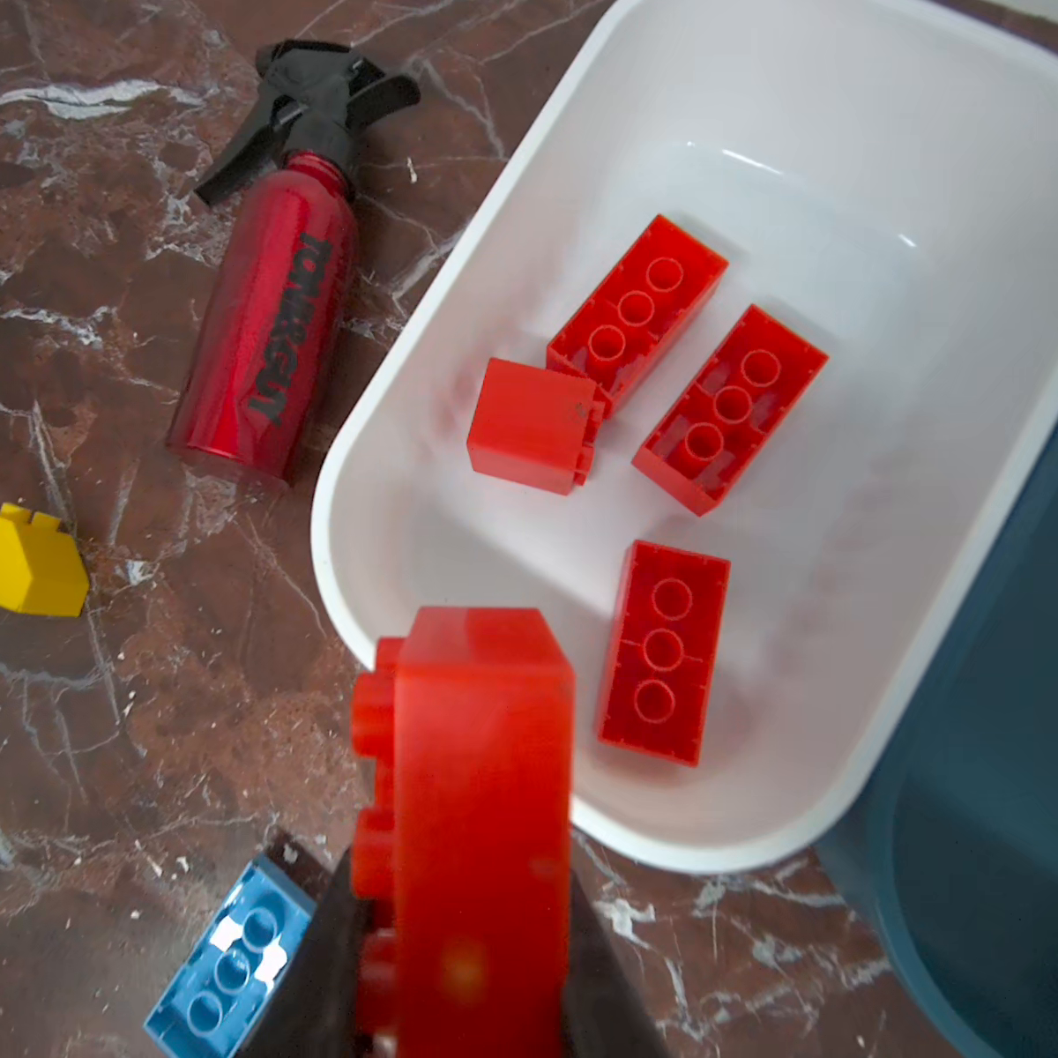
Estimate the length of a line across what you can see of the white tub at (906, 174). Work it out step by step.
Actual span ≈ 16.2 cm
Edges: (455, 248), (993, 538)
Span in the image = √((993 - 455)² + (538 - 248)²) = 611 px
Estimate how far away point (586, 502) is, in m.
0.228
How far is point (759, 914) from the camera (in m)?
0.202
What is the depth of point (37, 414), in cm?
26.9
